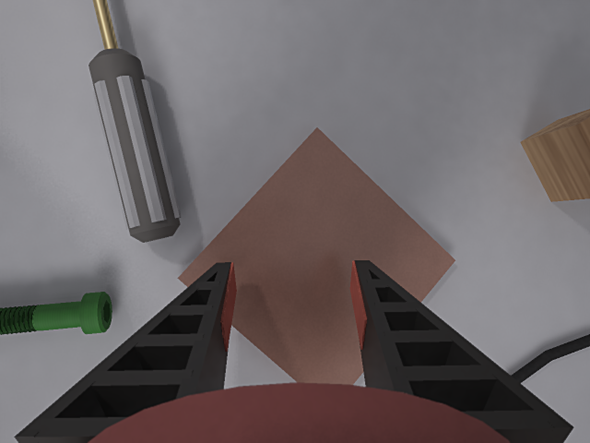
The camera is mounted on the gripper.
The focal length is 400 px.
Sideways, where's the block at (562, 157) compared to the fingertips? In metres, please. right 0.094m
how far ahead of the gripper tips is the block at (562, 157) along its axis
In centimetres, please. 3.3cm
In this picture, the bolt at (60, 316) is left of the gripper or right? left
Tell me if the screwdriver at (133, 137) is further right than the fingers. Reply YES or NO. NO
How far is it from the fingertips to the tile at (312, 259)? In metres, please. 0.015m
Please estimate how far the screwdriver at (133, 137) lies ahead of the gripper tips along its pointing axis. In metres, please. 0.018m
